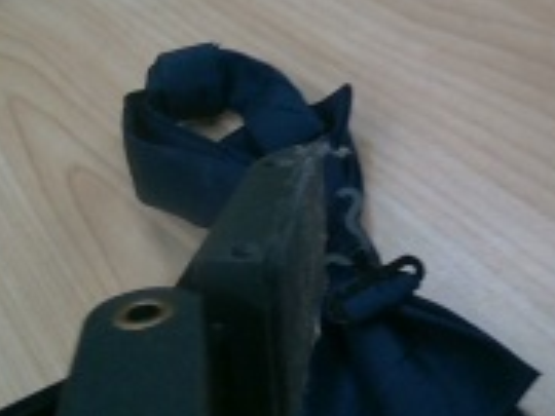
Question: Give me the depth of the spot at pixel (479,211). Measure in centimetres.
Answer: 16.1 centimetres

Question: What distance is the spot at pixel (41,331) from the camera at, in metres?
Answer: 0.185 metres

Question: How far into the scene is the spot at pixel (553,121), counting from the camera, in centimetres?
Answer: 16.9 centimetres

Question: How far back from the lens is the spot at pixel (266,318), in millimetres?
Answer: 75 millimetres

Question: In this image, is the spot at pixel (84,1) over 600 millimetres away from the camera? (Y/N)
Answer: N

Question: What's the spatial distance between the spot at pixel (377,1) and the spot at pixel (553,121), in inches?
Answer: 3.1 inches

